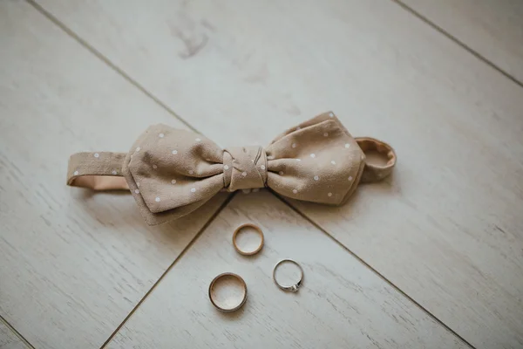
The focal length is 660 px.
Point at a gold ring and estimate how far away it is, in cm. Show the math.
Location: (244, 292)
Endpoints: (227, 272), (229, 311)
Apparent size = √((229 - 227)² + (311 - 272)²) = 39 px
Real size ≈ 2.1 cm
Distance = focal length · real size / apparent size = 660 · 2.1 / 39 = 35.5 cm
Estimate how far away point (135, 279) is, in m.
0.366
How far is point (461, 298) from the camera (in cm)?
36.3
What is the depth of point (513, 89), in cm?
40.3
